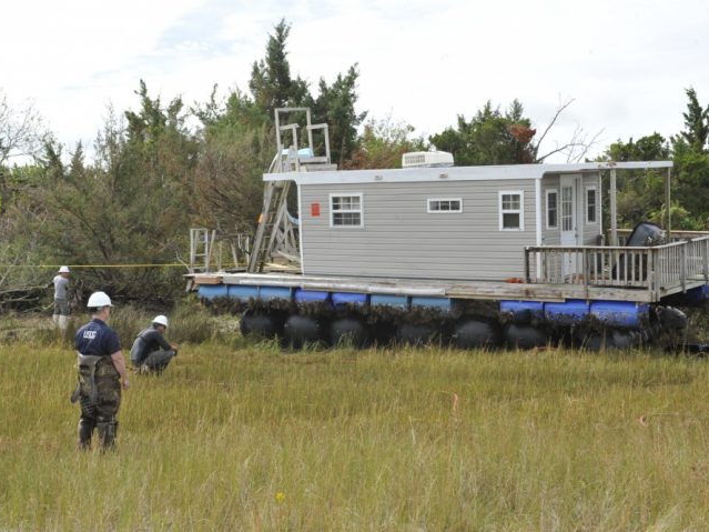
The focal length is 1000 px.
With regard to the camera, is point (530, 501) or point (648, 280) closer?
point (530, 501)

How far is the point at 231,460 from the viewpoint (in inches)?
329

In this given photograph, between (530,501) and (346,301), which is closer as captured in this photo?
(530,501)

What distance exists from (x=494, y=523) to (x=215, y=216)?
24.9m

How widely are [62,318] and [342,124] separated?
81.9 ft

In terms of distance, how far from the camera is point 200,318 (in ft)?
69.1

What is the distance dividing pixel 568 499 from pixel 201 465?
3010 mm

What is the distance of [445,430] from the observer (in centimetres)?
1022

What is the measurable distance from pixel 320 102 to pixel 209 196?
15.6 meters

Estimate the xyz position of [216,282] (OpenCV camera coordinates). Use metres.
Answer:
(-2.97, 0.36, 21.68)

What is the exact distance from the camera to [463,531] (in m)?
6.42

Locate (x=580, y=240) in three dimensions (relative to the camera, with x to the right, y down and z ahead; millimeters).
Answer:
(4574, -516, 20315)

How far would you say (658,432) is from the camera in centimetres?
945

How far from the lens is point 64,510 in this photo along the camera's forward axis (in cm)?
700

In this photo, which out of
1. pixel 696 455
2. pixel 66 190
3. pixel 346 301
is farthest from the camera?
pixel 66 190

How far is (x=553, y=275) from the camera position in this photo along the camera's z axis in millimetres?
18452

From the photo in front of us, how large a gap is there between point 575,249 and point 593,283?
0.70 m

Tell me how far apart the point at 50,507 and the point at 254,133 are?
28486 millimetres

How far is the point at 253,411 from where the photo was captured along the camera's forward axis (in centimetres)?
1224

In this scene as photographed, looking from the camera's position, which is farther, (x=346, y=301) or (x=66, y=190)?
(x=66, y=190)

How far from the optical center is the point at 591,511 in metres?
6.62

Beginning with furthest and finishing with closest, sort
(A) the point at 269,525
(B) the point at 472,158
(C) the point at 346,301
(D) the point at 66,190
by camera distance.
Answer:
(B) the point at 472,158, (D) the point at 66,190, (C) the point at 346,301, (A) the point at 269,525

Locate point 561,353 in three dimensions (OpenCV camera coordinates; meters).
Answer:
(3.44, 1.45, 16.69)
